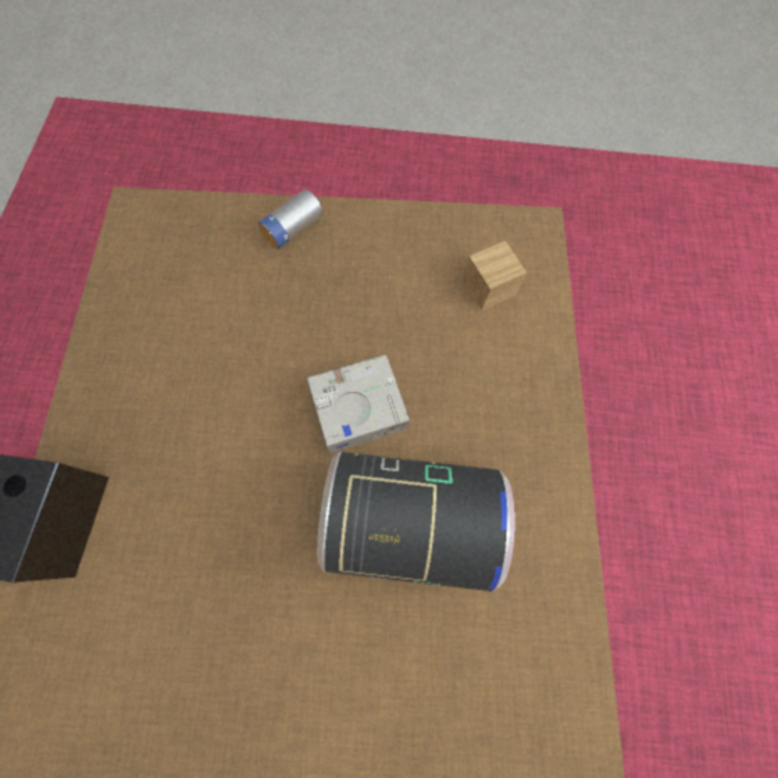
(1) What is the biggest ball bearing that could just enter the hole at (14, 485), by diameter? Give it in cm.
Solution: 1.3
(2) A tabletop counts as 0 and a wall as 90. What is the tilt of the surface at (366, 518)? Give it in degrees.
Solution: 8
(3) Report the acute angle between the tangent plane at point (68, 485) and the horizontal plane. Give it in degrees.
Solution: 90
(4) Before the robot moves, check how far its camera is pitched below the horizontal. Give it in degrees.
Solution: 71
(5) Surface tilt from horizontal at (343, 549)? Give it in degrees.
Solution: 38
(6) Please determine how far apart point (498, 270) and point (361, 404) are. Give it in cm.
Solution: 15.0
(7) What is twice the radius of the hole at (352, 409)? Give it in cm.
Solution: 2.6
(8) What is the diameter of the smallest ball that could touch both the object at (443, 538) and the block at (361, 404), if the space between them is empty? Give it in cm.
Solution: 1.2
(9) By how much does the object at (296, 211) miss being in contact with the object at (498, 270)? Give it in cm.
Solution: 13.3
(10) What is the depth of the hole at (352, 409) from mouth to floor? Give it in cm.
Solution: 0.4
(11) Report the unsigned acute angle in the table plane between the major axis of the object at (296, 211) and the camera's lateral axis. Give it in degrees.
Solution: 45
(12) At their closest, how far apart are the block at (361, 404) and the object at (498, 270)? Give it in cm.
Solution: 9.5
